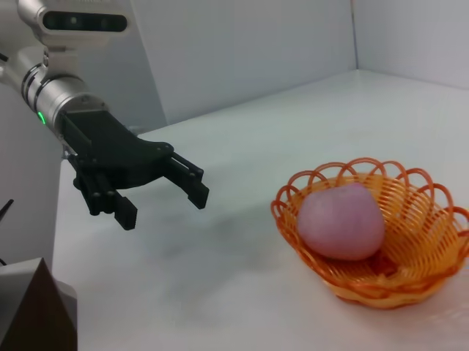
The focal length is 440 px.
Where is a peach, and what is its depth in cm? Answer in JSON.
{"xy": [341, 221], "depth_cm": 30.4}
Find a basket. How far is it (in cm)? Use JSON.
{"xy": [432, 256], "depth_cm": 30.1}
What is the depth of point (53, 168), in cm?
108.9
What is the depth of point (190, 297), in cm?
34.1
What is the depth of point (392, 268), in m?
0.310
